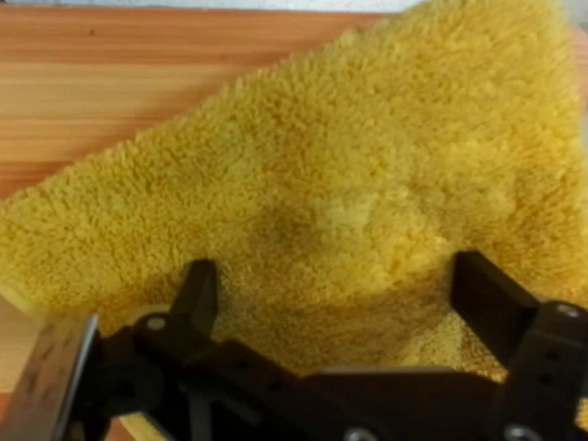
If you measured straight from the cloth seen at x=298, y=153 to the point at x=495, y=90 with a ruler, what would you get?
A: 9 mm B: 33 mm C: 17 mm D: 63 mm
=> D
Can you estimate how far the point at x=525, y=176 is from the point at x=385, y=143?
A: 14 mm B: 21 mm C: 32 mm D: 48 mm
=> D
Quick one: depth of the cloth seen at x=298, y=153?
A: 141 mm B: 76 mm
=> A
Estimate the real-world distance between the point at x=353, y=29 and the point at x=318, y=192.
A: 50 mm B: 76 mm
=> A
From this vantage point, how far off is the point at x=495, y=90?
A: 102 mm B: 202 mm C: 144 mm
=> C
